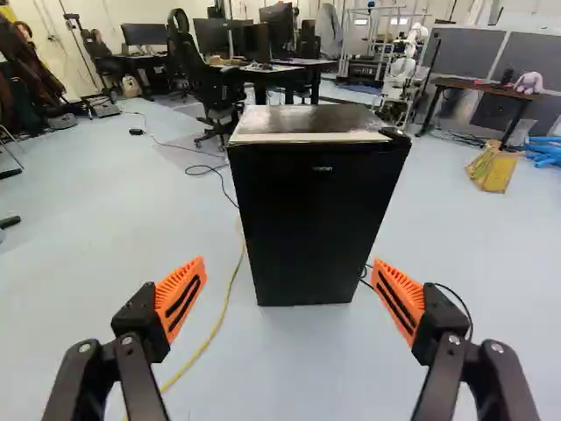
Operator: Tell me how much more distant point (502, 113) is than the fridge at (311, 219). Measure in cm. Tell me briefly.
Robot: The gap is 170.9 centimetres.
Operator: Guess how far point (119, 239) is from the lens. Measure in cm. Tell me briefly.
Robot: 136.1 centimetres or so.
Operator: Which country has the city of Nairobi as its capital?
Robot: Nairobi is the capital of Kenya.
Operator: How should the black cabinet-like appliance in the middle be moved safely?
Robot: Clear the cables around it first, then keep it upright and move it slowly with a firm grip on both sides.
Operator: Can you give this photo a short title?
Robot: Robot grippers in a lab workspace
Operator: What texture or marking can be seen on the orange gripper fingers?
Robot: They have a row of dark ridges or slots along them.
